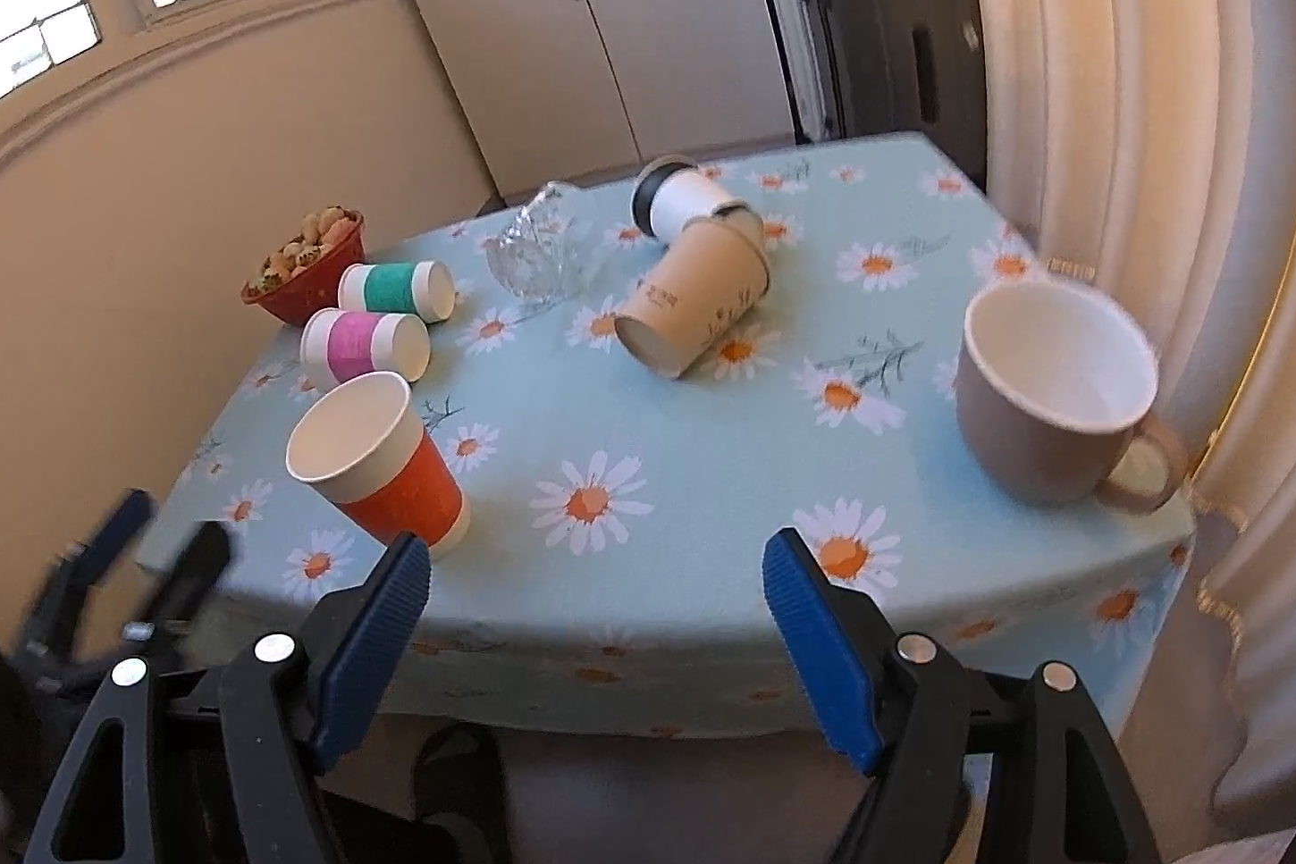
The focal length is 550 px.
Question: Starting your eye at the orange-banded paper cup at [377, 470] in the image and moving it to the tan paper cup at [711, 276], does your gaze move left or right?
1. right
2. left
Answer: 1.

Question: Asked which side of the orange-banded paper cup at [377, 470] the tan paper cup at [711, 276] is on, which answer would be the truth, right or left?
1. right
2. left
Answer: 1.

